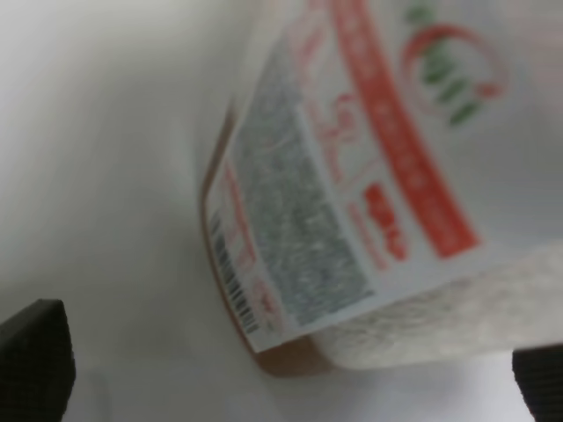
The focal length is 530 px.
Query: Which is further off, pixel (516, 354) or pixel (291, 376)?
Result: pixel (291, 376)
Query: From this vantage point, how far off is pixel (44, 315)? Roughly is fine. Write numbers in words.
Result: eleven centimetres
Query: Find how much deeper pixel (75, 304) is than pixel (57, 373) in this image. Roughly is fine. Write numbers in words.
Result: four centimetres
